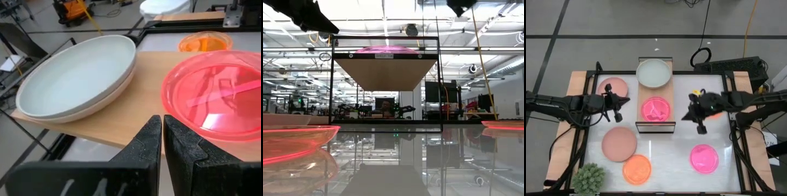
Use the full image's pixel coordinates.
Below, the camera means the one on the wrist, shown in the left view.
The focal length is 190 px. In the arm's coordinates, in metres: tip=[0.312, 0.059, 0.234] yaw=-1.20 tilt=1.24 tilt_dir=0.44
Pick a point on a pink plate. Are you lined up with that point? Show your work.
Pink plate: pixel (230, 95)
Spot straight below the gripper: (177, 193)
Offset right in the picture ≈ 0.081 m
Offset up in the picture ≈ 0.110 m
Picture right, in the arm's axes = (cos(yaw), sin(yaw)) = (cos(-1.20), sin(-1.20)) = (0.362, -0.932)
Picture up, in the arm's axes = (-sin(yaw), cos(yaw)) = (0.932, 0.362)
Move = offset right * picture right + offset up * picture up = 0.081 * (0.362, -0.932) + 0.110 * (0.932, 0.362) = (0.132, -0.036) m
Target = tip + move = (0.312, 0.059) + (0.132, -0.036) = (0.444, 0.023) m
Distance to move = sqrt(0.132^2 + (-0.036)^2) = 0.137 m
Lined up (within 0.02 m)? 0.137 >= 0.02, so no
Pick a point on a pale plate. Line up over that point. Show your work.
Pale plate: pixel (77, 74)
Spot straight below the gripper: (177, 193)
Offset right in the picture ≈ -0.159 m
Offset up in the picture ≈ 0.221 m
Picture right, in the arm's axes = (cos(yaw), sin(yaw)) = (cos(-1.20), sin(-1.20)) = (0.362, -0.932)
Picture up, in the arm's axes = (-sin(yaw), cos(yaw)) = (0.932, 0.362)
Move = offset right * picture right + offset up * picture up = -0.159 * (0.362, -0.932) + 0.221 * (0.932, 0.362) = (0.148, 0.228) m
Target = tip + move = (0.312, 0.059) + (0.148, 0.228) = (0.460, 0.287) m
Distance to move = sqrt(0.148^2 + 0.228^2) = 0.272 m
Lined up already (within 0.02 m)? 0.272 >= 0.02, so no
